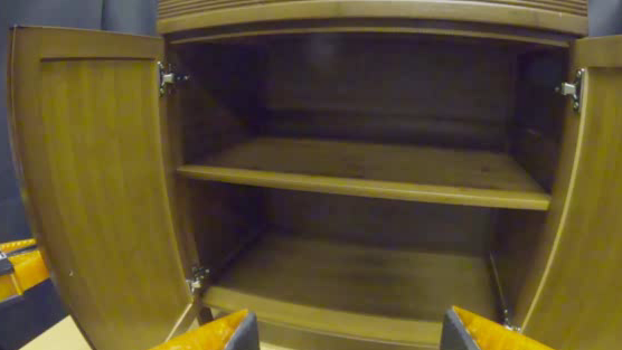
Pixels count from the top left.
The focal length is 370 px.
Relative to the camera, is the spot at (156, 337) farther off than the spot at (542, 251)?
yes
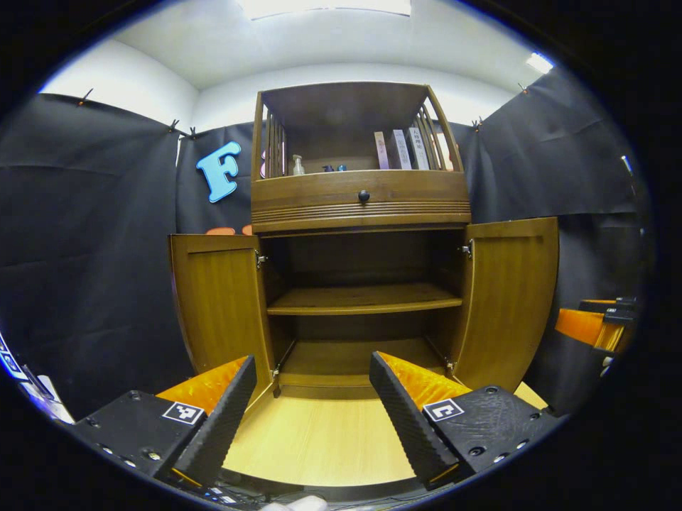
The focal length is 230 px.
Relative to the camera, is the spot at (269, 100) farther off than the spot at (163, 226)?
no
